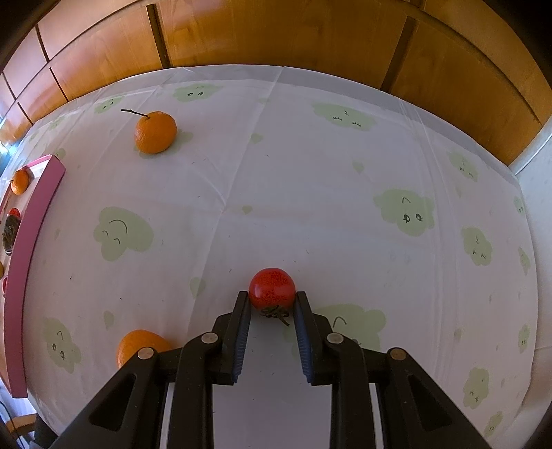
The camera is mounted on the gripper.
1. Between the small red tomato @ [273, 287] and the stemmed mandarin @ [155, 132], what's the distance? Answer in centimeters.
Roughly 15.9 cm.
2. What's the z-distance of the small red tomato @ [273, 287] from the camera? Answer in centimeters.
Estimated at 11.0 cm.
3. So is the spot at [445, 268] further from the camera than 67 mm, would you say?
yes
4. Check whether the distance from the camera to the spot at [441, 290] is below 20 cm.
yes
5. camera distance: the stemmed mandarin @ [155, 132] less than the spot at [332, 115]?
yes
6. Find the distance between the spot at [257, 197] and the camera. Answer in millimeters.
The camera is 151 mm from the spot at [257, 197].
